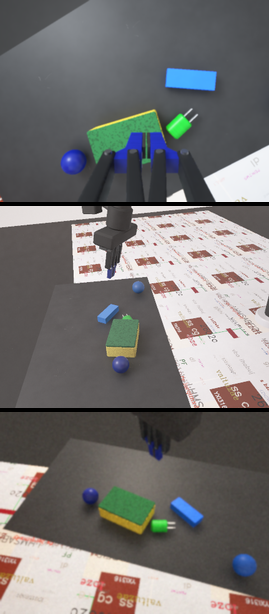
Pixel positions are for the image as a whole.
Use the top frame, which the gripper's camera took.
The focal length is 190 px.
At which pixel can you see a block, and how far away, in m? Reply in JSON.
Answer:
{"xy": [190, 79], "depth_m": 0.291}

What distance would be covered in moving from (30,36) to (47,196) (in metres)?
1.074

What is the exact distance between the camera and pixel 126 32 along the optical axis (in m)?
0.320

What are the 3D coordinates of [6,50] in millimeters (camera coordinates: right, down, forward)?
(-761, -303, 1170)

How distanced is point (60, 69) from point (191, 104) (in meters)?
0.236

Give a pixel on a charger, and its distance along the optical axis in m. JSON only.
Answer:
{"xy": [179, 125], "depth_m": 0.293}

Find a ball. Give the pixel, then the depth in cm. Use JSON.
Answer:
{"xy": [73, 161], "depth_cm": 30.1}

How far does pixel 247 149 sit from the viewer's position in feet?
0.990

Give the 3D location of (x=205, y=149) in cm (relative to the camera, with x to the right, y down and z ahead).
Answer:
(12.1, 8.2, 31.0)

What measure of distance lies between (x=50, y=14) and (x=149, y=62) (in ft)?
3.459

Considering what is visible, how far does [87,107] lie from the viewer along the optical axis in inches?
13.13

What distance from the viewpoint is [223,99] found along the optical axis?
0.997ft

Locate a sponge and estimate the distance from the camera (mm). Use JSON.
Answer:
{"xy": [121, 133], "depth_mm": 287}

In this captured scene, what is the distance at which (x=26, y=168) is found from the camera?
352 millimetres

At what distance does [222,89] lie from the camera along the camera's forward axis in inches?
11.95

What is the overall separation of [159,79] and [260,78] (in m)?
0.165

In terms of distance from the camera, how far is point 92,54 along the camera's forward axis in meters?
0.329

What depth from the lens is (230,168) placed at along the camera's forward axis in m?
0.307
